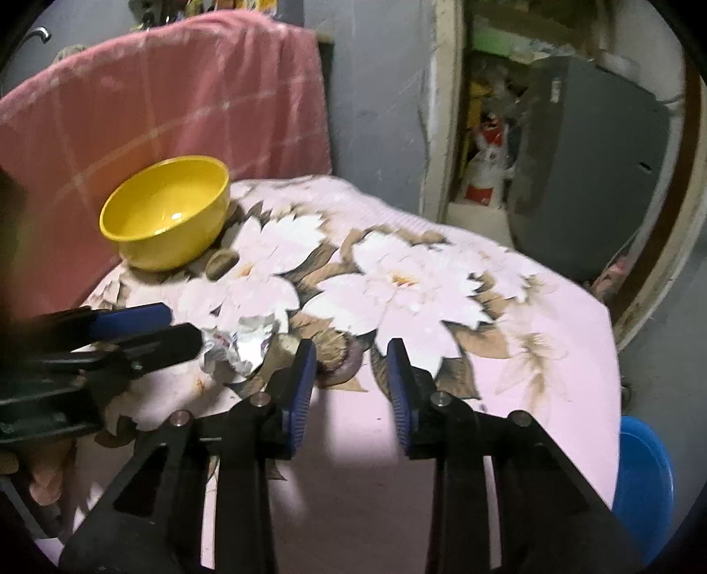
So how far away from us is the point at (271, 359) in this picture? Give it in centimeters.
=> About 14.4 cm.
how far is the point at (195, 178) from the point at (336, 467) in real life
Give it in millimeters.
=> About 301 mm.
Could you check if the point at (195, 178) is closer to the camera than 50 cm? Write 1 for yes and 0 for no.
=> 1
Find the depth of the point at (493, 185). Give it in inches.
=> About 48.7 in.
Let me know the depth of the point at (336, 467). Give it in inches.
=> About 4.2 in.
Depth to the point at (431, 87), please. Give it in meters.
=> About 0.410 m.
